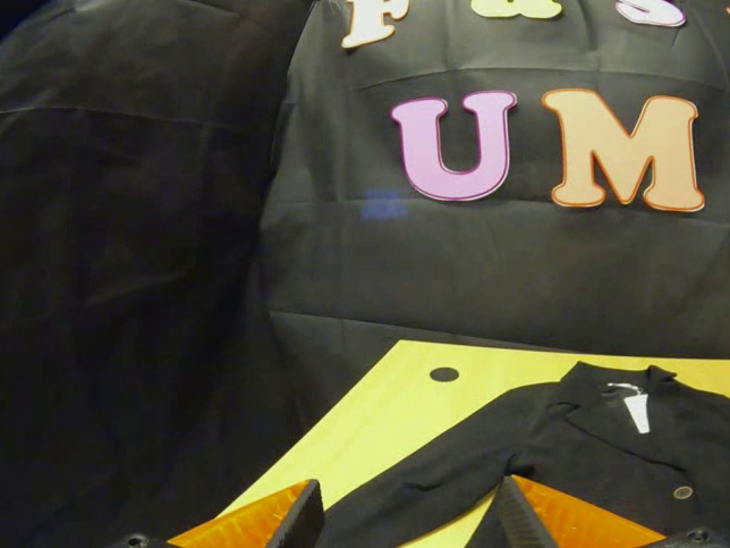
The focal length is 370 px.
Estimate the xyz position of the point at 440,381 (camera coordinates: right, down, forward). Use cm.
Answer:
(11.4, 18.7, 51.7)

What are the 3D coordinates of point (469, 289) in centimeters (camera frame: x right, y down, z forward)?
(22.8, 3.7, 75.9)

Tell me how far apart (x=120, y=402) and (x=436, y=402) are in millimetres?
535

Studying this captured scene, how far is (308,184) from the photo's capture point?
3.064ft

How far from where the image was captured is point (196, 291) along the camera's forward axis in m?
0.71

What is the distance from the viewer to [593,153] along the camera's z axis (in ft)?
1.88

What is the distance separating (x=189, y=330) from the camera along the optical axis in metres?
0.68

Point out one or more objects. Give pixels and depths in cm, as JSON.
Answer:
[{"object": "black jacket", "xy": [629, 457], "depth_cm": 25.1}, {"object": "yellow wooden table", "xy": [392, 413], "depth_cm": 44.5}]

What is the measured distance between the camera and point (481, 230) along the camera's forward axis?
735 millimetres

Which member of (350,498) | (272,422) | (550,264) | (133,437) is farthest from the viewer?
(272,422)

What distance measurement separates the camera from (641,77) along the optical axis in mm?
477

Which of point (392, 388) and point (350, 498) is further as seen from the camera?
point (392, 388)

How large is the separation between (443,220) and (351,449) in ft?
1.90

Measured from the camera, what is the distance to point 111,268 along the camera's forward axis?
50.0 cm

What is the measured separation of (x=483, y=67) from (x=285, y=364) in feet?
3.38

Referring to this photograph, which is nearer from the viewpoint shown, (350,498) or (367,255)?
(350,498)

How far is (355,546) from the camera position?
22.2 cm

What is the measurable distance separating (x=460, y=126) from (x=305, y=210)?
45.9 cm
